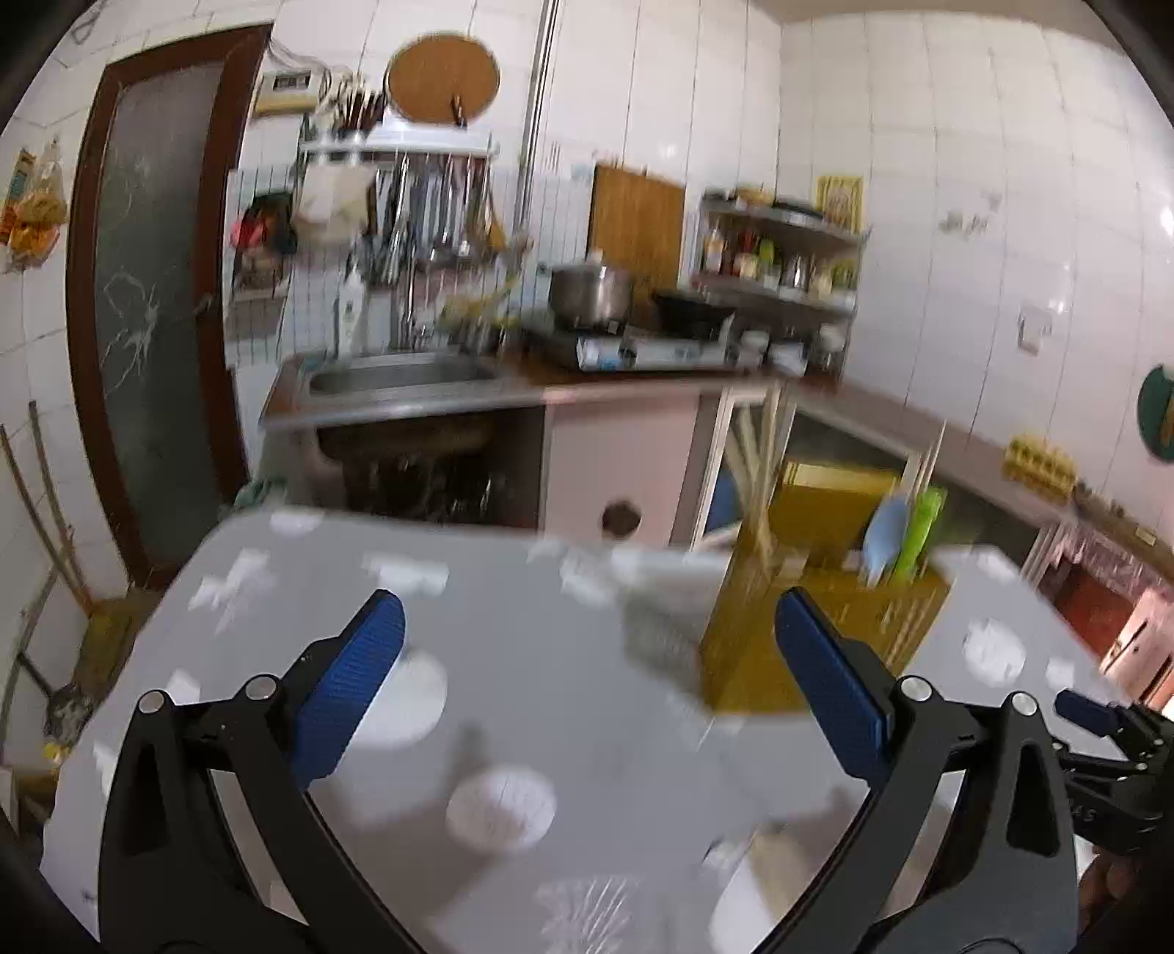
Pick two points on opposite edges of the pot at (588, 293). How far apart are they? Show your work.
Real size ≈ 23.3 cm
Edge pixels: (549, 294), (632, 294)
Size in the image = 632 - 549 = 83 px
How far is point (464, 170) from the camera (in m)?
1.125
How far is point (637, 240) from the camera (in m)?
1.570
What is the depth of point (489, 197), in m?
1.211
